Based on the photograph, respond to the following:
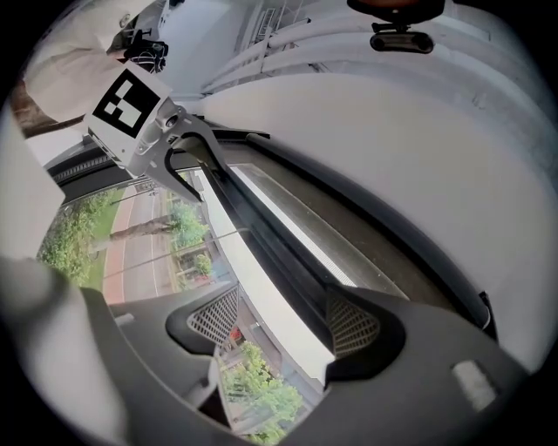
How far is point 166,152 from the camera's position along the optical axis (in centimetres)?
11.0

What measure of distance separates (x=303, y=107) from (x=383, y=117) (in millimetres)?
234

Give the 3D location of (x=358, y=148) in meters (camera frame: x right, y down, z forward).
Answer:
(0.186, -0.165, 0.264)

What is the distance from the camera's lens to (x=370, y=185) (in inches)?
10.56

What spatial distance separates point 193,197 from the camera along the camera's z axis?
14.7 cm

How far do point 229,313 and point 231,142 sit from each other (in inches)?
17.62

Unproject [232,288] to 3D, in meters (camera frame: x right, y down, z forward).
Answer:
(-0.032, 0.047, 0.078)

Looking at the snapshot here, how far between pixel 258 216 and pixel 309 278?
7.0cm

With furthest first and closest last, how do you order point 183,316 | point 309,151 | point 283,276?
point 309,151
point 283,276
point 183,316

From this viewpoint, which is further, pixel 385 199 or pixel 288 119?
pixel 288 119

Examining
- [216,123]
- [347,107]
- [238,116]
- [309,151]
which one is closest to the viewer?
[347,107]

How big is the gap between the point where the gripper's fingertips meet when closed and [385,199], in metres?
0.30

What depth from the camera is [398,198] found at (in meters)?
0.23

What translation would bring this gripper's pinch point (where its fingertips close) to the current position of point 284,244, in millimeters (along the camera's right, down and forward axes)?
(11, -31, 1)

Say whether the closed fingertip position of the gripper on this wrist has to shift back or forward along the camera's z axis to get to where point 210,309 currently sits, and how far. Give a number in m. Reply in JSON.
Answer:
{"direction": "back", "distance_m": 0.050}

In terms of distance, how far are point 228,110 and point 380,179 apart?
960mm

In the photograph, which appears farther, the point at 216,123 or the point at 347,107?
the point at 216,123

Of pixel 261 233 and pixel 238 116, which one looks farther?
pixel 238 116

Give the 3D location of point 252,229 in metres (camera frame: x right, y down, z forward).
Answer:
(-0.025, 0.011, 0.117)

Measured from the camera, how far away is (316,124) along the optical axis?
323 millimetres

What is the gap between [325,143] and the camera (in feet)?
1.06

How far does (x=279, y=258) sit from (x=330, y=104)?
1.294 ft

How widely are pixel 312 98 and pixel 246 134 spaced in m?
0.24

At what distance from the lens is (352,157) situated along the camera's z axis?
28.2 centimetres

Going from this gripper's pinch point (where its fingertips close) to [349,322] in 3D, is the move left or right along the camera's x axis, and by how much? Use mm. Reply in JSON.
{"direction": "right", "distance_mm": 46}

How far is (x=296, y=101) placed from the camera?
1.112 ft

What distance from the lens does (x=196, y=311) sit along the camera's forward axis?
0.05 metres
